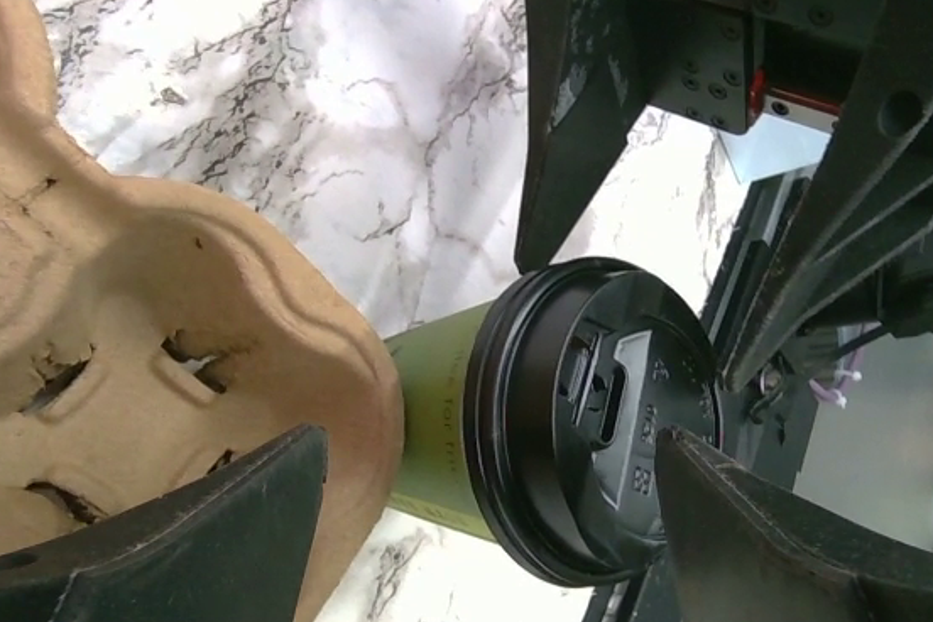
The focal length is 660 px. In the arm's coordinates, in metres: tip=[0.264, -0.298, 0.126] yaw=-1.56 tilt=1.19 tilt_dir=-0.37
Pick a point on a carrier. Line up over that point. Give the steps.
Carrier: at (176, 333)
Spot straight below the gripper: (468, 442)
Error right in the picture ≈ -0.046 m
Error up in the picture ≈ 0.030 m
Picture right, in the arm's axes = (cos(yaw), sin(yaw)) = (cos(-1.56), sin(-1.56)) = (0.011, -1.000)
Picture up, in the arm's axes = (-sin(yaw), cos(yaw)) = (1.000, 0.011)
Move = error right × picture right + error up × picture up = -0.046 × (0.011, -1.000) + 0.030 × (1.000, 0.011) = (0.029, 0.046) m
New position = tip + move = (0.264, -0.298) + (0.029, 0.046) = (0.293, -0.252) m
Length of the move = √(0.029² + 0.046²) = 0.054 m
Lined up before the move (within 0.02 m)? 0.054 ≥ 0.02, so no
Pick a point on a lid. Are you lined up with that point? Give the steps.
Lid: at (599, 418)
Spot straight below the gripper: (468, 442)
Error right in the picture ≈ 0.028 m
Error up in the picture ≈ 0.007 m
Picture right, in the arm's axes = (cos(yaw), sin(yaw)) = (cos(-1.56), sin(-1.56)) = (0.011, -1.000)
Picture up, in the arm's axes = (-sin(yaw), cos(yaw)) = (1.000, 0.011)
Move = error right × picture right + error up × picture up = 0.028 × (0.011, -1.000) + 0.007 × (1.000, 0.011) = (0.007, -0.028) m
New position = tip + move = (0.264, -0.298) + (0.007, -0.028) = (0.271, -0.326) m
Length of the move = √(0.007² + (-0.028)²) = 0.029 m
Lined up (within 0.02 m)? 0.029 ≥ 0.02, so no
